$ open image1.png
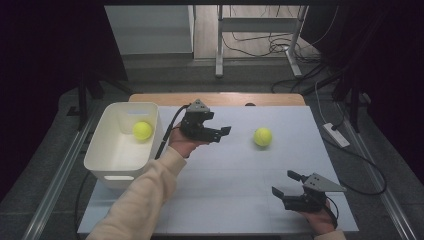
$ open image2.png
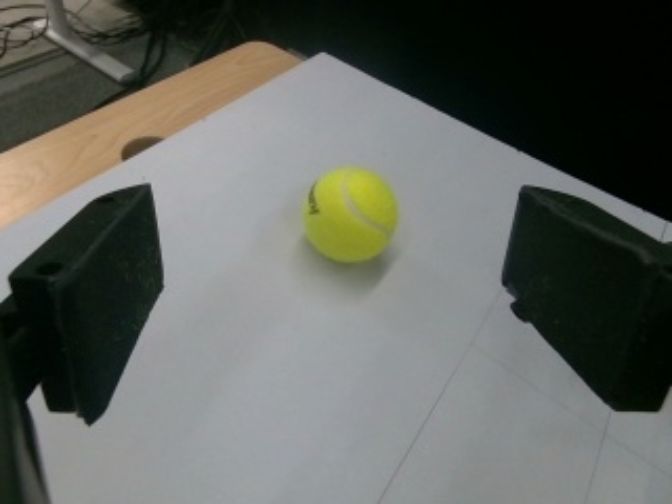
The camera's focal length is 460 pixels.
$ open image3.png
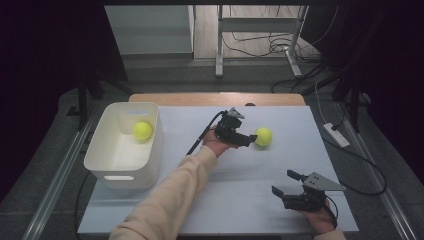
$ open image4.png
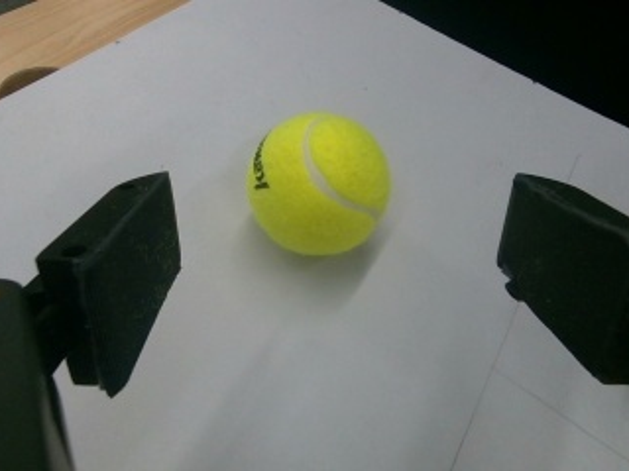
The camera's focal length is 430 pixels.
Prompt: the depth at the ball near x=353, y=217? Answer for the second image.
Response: 29.5 cm

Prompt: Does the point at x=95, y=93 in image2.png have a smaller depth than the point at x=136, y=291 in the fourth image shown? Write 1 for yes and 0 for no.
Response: 0

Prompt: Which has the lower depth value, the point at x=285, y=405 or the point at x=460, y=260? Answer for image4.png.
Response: The point at x=285, y=405

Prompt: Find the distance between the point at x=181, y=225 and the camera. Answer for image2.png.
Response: 33.4 cm

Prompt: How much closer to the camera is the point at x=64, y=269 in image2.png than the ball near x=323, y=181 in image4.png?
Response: 10.4 cm

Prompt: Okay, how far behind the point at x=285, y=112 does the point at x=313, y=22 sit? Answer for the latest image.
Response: 6.5 cm

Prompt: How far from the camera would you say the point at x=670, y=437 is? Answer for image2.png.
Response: 29.9 cm

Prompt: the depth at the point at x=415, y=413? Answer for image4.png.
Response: 18.5 cm

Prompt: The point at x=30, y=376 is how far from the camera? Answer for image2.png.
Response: 6.7 cm

